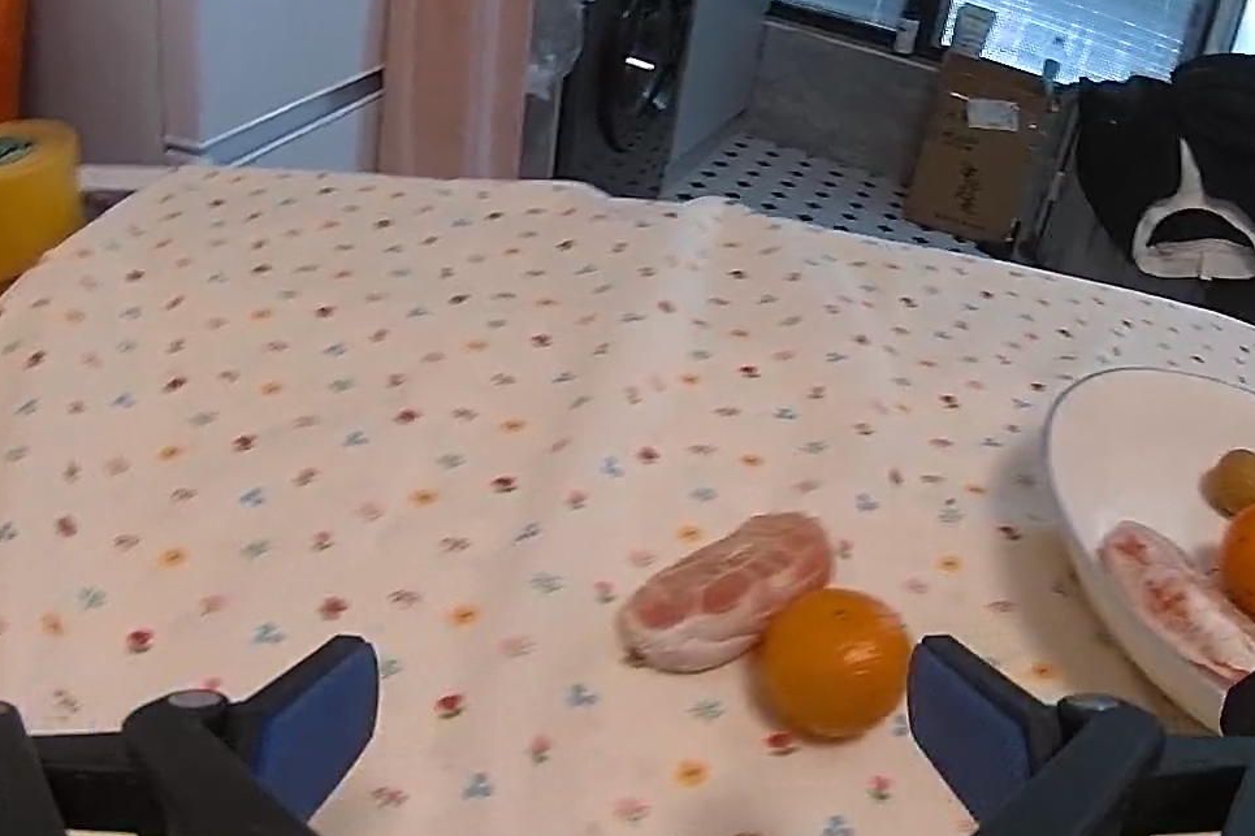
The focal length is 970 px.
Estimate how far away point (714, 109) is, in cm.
246.0
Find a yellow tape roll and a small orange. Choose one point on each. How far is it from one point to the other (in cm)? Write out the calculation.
Yellow tape roll: pixel (3, 187), depth ≈ 34.2 cm
Small orange: pixel (834, 657), depth ≈ 23.1 cm
Offset across the image ≈ 36.1 cm
Depth offset = 34.2 − 23.1 = 11.1 cm
Distance = √(offset across the image² + depth offset²) = √(36.1² + 11.1²) = 37.8 cm
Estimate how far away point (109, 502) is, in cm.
26.5
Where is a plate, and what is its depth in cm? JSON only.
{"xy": [1137, 440], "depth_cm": 34.3}
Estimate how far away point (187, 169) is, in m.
0.46
